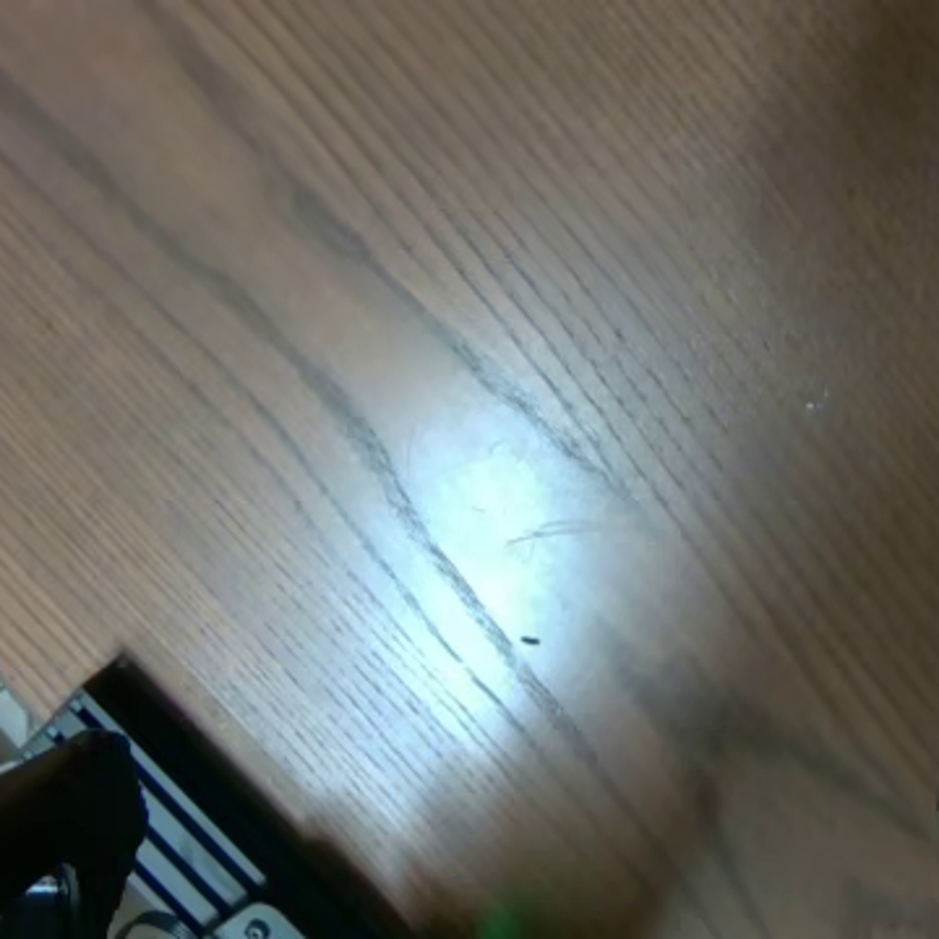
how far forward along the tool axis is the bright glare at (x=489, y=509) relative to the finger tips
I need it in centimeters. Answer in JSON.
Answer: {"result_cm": 17.2}
